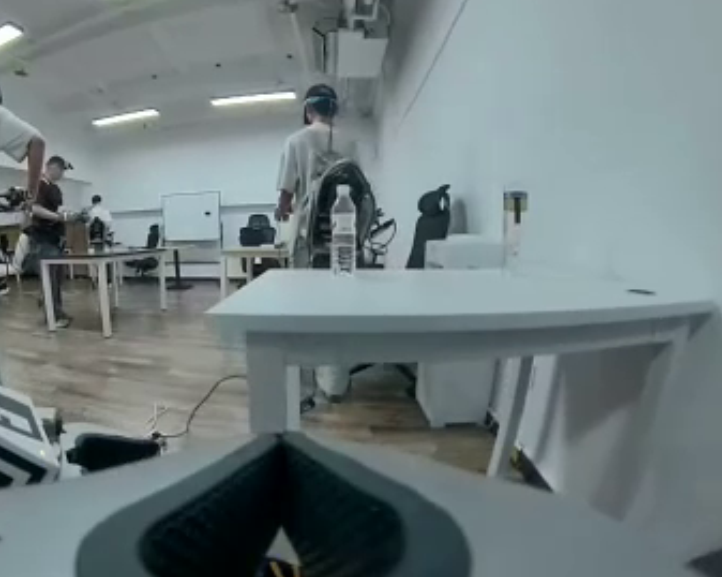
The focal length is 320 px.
[INFO] the point at 446,52 distance from lens: 1.83 m
[INFO] the point at 292,82 distance from lens: 4.30 m
[INFO] the point at 453,86 distance from lens: 1.82 m
